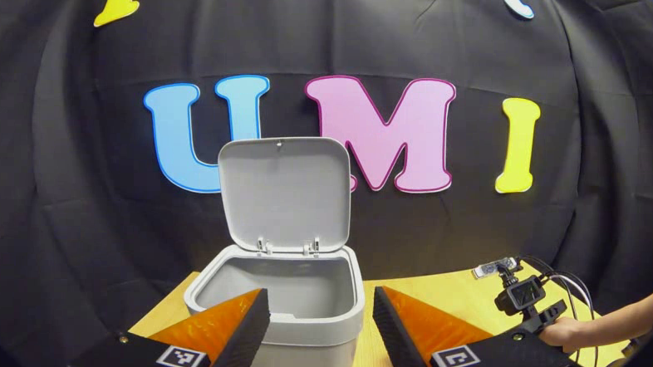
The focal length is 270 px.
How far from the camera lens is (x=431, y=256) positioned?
70.7 cm

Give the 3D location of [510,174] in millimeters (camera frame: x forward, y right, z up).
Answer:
(621, 521, 22)

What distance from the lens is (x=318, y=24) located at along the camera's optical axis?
53.8cm

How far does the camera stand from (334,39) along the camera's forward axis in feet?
1.797

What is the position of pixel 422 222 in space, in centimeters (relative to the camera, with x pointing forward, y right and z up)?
(66.8, 25.5, -11.8)

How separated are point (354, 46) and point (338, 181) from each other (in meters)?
0.405

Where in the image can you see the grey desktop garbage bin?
(303, 344)

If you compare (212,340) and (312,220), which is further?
(312,220)

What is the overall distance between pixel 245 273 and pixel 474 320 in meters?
0.548

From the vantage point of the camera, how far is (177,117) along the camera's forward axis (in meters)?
0.568

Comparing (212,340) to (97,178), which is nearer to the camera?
(212,340)

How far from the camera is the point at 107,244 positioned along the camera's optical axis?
655 mm

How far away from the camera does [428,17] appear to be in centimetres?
52.5

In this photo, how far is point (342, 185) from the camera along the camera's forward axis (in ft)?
1.281

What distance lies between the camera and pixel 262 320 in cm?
13.3

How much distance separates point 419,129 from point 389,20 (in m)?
0.327

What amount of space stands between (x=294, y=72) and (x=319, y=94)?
8.6 cm

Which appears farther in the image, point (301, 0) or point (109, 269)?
point (109, 269)
